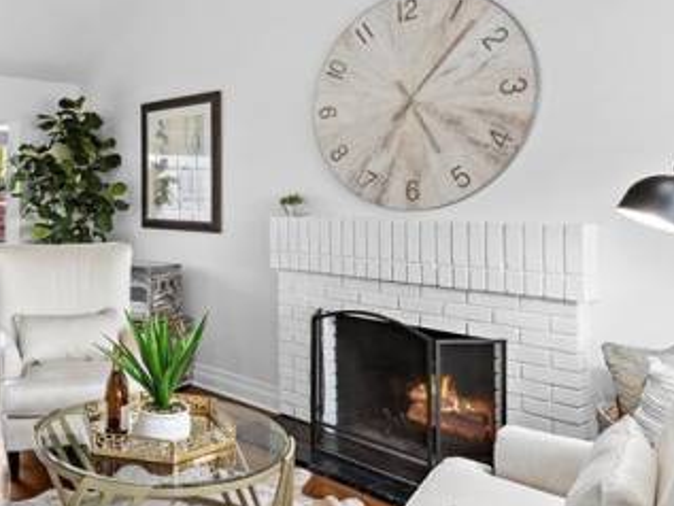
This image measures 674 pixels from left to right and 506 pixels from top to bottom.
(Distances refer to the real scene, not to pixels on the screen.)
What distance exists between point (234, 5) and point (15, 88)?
75.9 inches

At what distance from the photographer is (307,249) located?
12.9ft

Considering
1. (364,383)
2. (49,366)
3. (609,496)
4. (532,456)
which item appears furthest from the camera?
(364,383)

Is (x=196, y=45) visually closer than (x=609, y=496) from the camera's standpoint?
No

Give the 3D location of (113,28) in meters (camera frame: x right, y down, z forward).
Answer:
(-1.57, -1.60, 4.87)

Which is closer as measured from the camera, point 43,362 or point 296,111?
point 43,362

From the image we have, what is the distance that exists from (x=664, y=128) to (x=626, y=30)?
1.32ft

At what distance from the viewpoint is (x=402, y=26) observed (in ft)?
11.9

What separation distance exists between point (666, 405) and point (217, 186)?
2694 mm

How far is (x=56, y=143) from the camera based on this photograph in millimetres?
4884

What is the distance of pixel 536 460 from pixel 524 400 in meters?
1.03

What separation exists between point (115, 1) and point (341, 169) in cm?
207

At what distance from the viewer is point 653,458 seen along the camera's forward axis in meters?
2.13

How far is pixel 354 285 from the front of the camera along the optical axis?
12.5 ft

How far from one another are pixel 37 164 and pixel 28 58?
2.60 feet

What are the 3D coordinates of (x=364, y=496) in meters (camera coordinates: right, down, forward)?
(0.07, 0.98, 3.21)

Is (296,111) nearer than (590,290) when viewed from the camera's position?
No

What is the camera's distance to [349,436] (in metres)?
3.80

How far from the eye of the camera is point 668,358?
2.79 metres

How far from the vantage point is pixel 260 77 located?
165 inches

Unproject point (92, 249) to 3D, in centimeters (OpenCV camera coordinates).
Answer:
(-128, -1, 368)

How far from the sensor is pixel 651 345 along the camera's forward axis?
3200 millimetres

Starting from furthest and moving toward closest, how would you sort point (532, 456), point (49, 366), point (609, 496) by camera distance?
point (49, 366), point (532, 456), point (609, 496)
